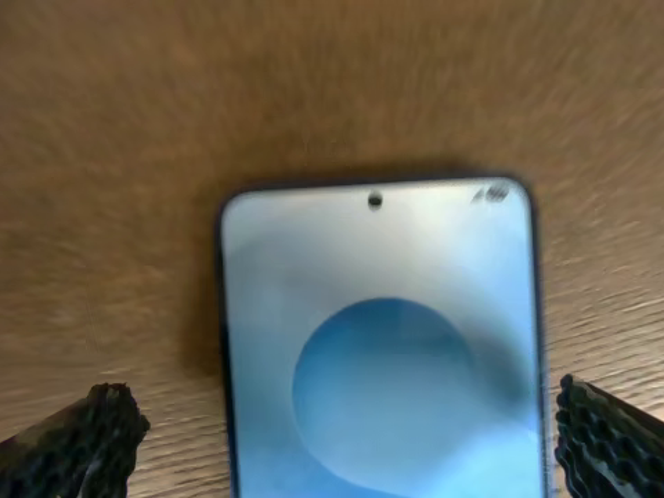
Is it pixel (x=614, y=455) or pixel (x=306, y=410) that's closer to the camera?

pixel (x=614, y=455)

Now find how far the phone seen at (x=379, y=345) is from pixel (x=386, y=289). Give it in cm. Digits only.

1.3

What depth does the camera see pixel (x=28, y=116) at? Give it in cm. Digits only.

11.3

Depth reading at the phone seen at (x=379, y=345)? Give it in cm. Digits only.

10.2

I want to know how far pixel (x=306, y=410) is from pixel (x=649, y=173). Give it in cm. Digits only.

10.4

